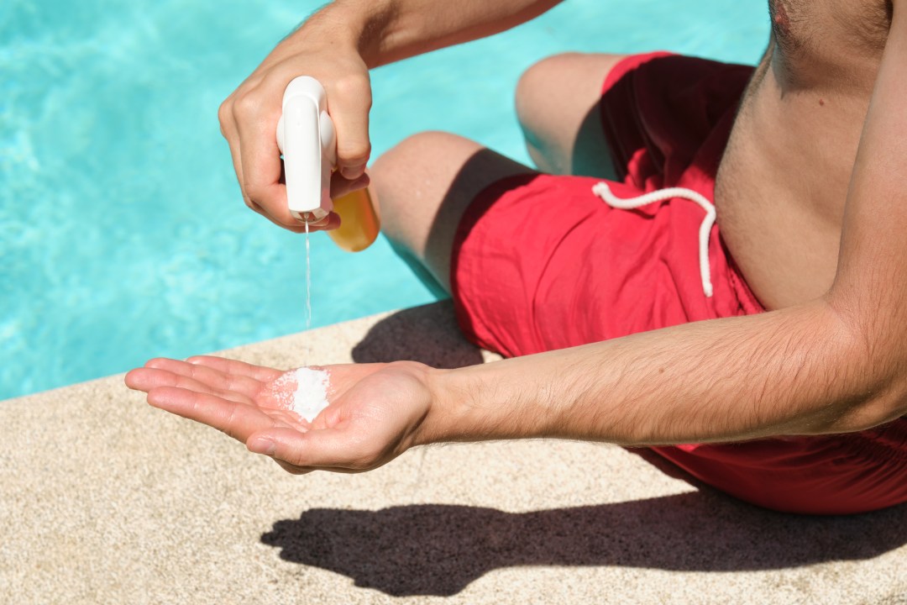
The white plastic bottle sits 0.750 metres from the camera.
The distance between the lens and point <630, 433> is 0.734 metres.
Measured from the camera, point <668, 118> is 0.999 metres away.
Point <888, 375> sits 0.680 metres from the camera.
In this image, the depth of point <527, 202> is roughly 0.944 metres.
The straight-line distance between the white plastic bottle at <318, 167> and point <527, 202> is 0.236 metres.
